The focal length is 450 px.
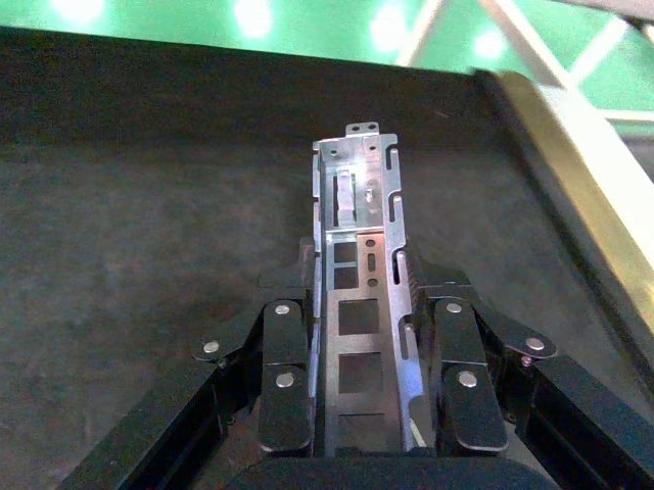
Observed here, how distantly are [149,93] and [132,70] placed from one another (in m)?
0.019

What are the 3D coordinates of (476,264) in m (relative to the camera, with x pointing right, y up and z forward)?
(0.102, -0.014, 0.300)

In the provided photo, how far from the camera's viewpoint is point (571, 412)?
0.293ft

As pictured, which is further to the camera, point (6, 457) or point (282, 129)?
point (282, 129)

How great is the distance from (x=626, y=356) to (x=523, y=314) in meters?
0.086

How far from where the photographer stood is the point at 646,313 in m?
0.323

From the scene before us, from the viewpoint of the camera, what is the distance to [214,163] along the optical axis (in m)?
0.268

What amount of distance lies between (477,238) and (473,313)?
0.207 meters

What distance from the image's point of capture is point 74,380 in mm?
193

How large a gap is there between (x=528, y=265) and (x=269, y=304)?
25.1 centimetres

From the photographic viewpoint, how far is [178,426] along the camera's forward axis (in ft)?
0.290

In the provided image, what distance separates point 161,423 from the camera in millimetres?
85

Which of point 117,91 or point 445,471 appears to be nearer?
point 445,471

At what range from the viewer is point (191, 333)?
0.219 metres

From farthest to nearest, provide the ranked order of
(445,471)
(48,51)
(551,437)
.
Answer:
1. (48,51)
2. (551,437)
3. (445,471)

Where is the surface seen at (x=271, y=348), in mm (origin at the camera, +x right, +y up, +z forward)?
(-13, -25, 106)

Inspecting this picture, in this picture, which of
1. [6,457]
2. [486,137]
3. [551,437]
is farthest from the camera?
[486,137]

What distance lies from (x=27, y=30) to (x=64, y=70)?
1.33 inches

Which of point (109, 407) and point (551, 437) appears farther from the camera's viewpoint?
point (109, 407)

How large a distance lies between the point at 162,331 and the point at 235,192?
9.1cm

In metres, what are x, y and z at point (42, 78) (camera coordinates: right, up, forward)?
(-0.163, 0.096, 0.255)

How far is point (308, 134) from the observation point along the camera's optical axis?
0.302m

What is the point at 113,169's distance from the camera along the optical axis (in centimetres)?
24.6
